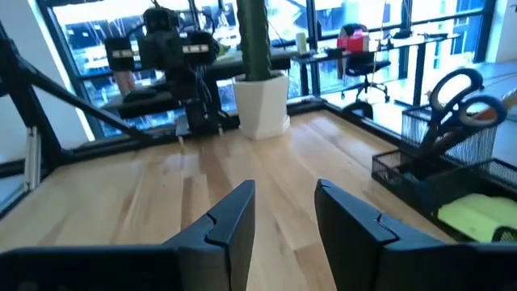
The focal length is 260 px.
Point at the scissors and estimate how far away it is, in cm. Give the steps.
Location: (455, 128)
Edge pixels: (438, 83), (467, 138)
Apparent size = √((467 - 438)² + (138 - 83)²) = 62 px
Real size ≈ 7.8 cm
Depth = focal length · real size / apparent size = 260 · 7.8 / 62 = 32.7 cm
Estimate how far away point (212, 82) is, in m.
0.892
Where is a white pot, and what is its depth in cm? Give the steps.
Location: (261, 96)
Edge pixels: (237, 109), (286, 103)
Apparent size = √((286 - 237)² + (109 - 103)²) = 49 px
Real size ≈ 11.6 cm
Depth = focal length · real size / apparent size = 260 · 11.6 / 49 = 61.6 cm
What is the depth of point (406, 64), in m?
3.822
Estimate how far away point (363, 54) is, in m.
2.488
